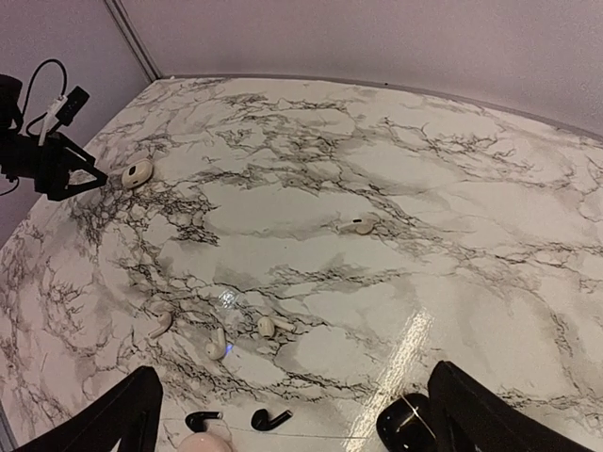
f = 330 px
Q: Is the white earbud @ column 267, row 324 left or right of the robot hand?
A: Relative to the gripper, the white earbud @ column 267, row 324 is on the left.
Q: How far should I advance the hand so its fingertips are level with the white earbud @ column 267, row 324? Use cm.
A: Counting only the direction the gripper points, the white earbud @ column 267, row 324 is ahead of the jaw tips by 13.8 centimeters.
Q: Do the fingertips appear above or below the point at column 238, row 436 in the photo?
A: In the photo, the fingertips are above the point at column 238, row 436.
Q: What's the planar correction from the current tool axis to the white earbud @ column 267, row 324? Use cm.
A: The alignment correction needed for the white earbud @ column 267, row 324 in the end effector's frame is 2.2 centimeters left and 10.2 centimeters down.
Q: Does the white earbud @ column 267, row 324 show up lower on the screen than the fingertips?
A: No.
